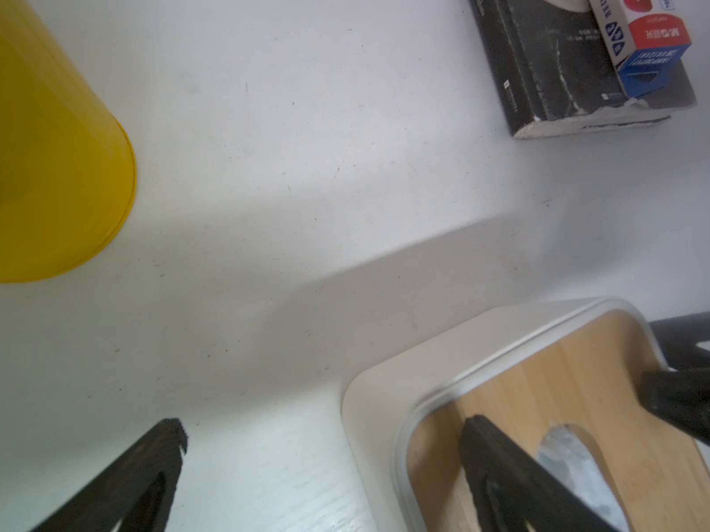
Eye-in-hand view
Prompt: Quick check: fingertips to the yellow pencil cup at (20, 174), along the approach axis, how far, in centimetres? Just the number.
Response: 2.1

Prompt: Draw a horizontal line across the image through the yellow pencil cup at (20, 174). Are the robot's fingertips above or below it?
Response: below

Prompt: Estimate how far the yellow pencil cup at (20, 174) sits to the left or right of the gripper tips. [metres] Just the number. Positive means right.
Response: -0.084

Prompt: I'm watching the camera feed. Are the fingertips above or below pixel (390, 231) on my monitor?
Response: below

